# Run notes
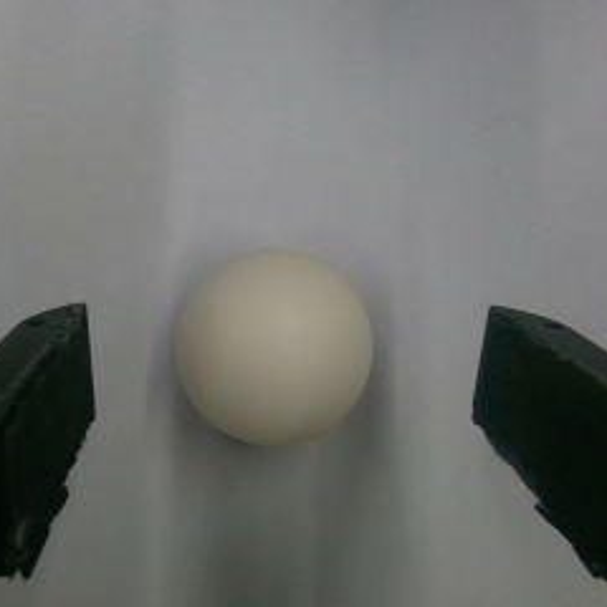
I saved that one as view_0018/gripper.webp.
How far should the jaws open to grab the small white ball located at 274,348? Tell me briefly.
4.0 centimeters, roughly.

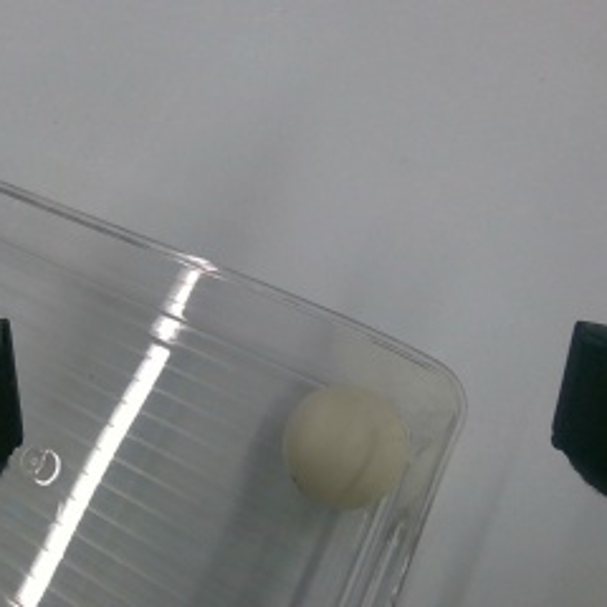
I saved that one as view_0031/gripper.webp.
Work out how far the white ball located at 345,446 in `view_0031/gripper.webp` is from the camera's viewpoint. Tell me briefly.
Its depth is about 18.8 centimeters.

